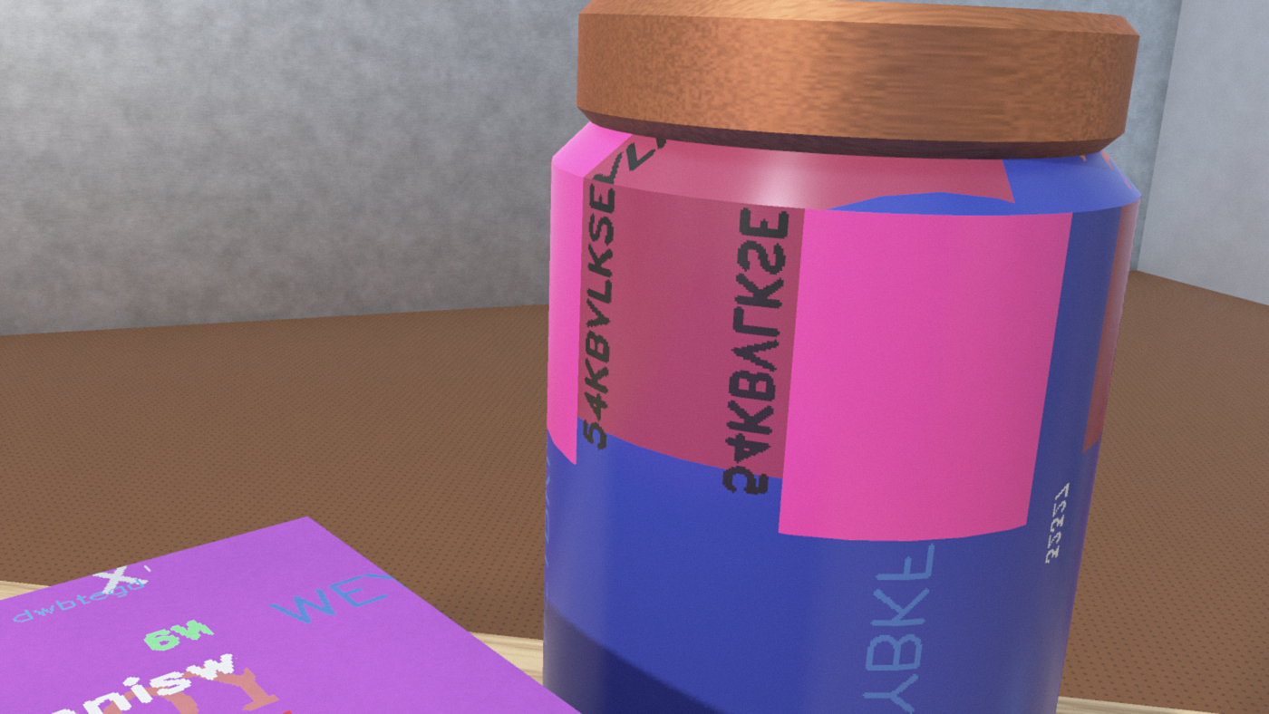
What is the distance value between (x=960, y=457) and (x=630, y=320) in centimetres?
3.9

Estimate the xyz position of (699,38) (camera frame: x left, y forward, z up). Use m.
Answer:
(-0.007, 0.115, 0.033)

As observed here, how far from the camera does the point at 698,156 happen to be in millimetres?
119

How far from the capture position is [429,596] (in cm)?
148.2

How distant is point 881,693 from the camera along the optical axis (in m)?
0.126

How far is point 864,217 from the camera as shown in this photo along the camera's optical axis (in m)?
0.111

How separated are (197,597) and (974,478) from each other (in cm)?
8.4

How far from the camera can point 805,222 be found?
11.2 centimetres

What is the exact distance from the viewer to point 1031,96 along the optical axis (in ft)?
0.372

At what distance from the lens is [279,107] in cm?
266.0

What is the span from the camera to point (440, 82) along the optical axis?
2787 mm

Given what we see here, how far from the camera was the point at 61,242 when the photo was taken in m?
2.563

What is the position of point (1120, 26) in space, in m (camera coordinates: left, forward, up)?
(-0.053, 0.121, 0.036)

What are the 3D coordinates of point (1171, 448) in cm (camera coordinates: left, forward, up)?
(-102.6, 214.2, -17.6)

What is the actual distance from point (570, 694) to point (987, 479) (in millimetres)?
62

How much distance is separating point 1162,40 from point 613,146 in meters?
4.008

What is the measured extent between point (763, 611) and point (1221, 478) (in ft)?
7.058
